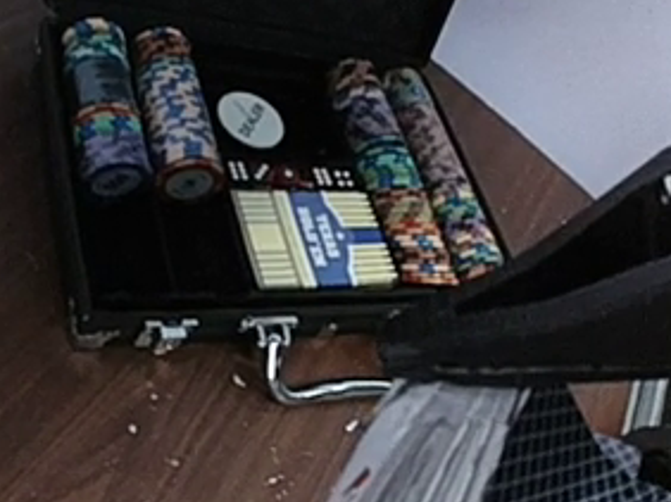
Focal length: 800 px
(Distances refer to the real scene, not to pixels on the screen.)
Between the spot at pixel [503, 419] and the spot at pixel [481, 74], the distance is 66.3 cm.
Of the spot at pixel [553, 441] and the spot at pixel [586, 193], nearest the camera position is the spot at pixel [553, 441].
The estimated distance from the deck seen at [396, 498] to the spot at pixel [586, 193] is 64.8 cm.
